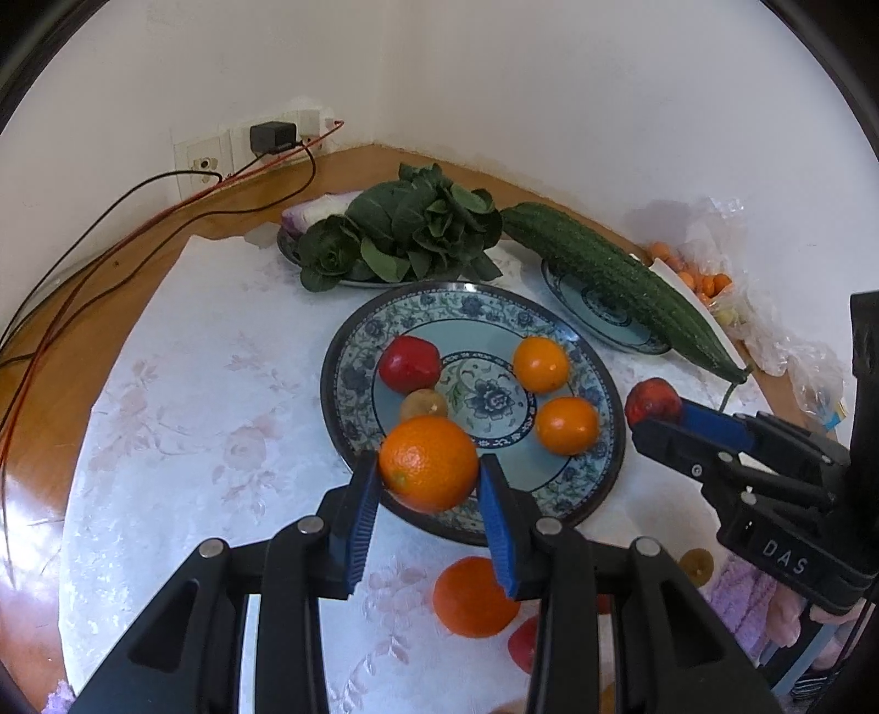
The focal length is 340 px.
In the picture, is moving to the white cloth @ column 206, row 437 from the centre a move away from or towards the right edge?
A) away from
B) towards

A

Which direction of camera yaw, right or left, would bring the blue-patterned plate @ column 611, row 325 closer to the middle of the image?
A) left
B) right

B

